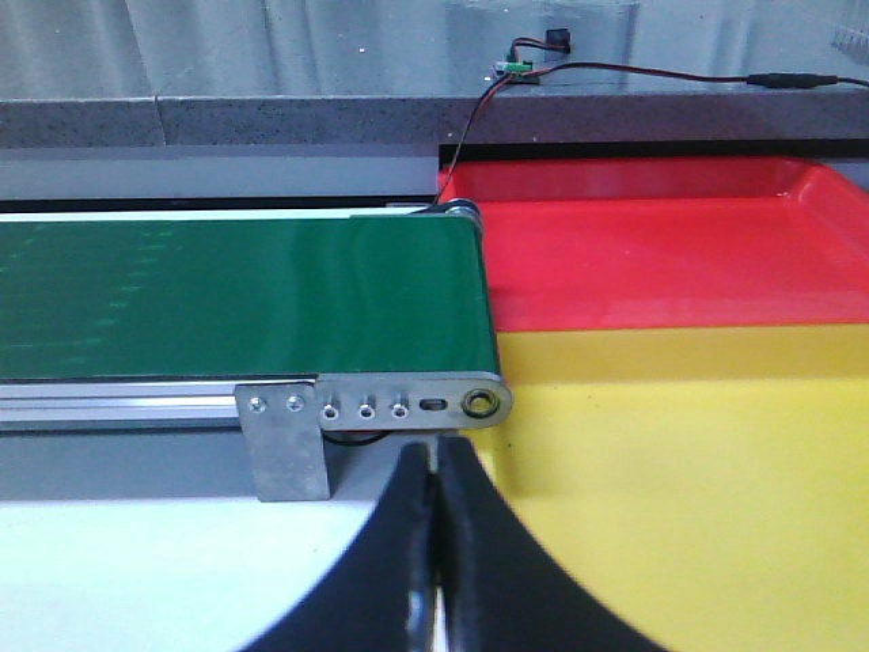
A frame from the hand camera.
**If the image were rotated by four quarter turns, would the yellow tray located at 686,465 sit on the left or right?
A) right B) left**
A

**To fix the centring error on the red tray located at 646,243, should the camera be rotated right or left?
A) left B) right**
B

